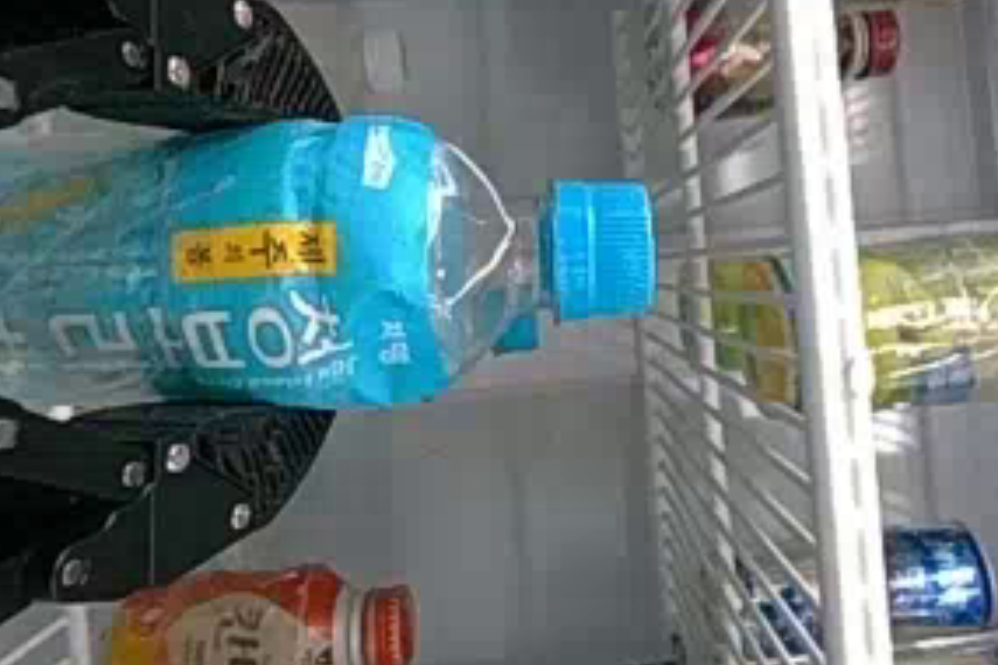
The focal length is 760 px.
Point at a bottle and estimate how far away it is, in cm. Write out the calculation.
Location: (288, 264)
Edge pixels: (302, 124), (302, 404)
Size in the image = 404 − 124 = 280 px
Physical size ≈ 5.8 cm
Distance = focal length × physical size / size in the image = 760 × 5.8 / 280 = 15.7 cm
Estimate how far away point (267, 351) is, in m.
0.150
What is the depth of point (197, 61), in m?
0.136
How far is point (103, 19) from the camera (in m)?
0.119
